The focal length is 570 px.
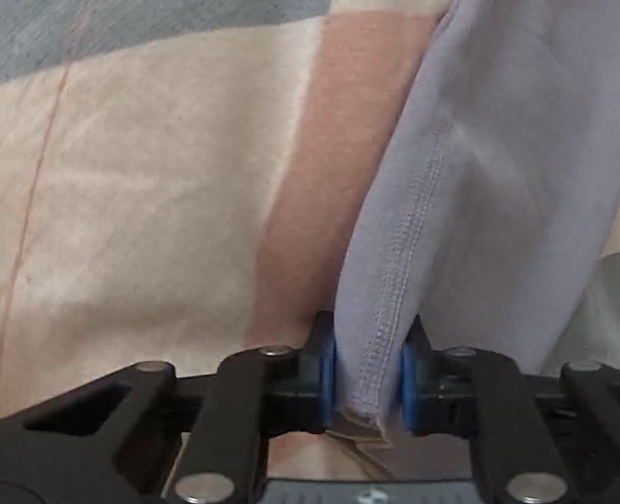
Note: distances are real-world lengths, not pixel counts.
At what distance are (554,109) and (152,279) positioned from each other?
6.35 inches

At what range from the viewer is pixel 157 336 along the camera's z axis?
0.421 feet

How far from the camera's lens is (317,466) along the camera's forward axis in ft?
0.493

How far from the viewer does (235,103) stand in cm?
13.6

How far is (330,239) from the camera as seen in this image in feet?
0.483

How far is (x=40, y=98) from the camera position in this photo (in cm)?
11.5

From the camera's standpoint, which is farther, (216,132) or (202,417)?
(216,132)

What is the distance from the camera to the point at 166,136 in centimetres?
12.8

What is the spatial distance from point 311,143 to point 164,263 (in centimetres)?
4.9

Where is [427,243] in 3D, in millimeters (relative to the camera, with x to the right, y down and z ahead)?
(31, -2, 148)

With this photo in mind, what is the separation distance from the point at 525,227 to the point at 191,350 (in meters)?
0.120

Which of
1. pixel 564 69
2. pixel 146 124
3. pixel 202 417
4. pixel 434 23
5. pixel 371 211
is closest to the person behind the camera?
pixel 202 417

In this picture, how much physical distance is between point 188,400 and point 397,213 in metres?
0.077

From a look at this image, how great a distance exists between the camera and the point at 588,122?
21.3 centimetres

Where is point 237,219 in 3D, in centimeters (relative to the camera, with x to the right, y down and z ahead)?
(-1.7, -0.8, 13.6)

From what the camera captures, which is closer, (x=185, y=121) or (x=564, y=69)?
(x=185, y=121)

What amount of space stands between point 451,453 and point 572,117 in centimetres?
13.9

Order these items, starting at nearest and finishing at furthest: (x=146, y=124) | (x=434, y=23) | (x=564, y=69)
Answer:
(x=146, y=124), (x=434, y=23), (x=564, y=69)

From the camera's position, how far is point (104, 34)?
0.398 feet

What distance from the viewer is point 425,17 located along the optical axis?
171 millimetres

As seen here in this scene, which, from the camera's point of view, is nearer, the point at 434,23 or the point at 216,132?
the point at 216,132

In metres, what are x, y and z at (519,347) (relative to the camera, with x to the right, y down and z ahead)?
(0.069, 0.033, 0.181)

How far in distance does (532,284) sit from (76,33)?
0.526ft
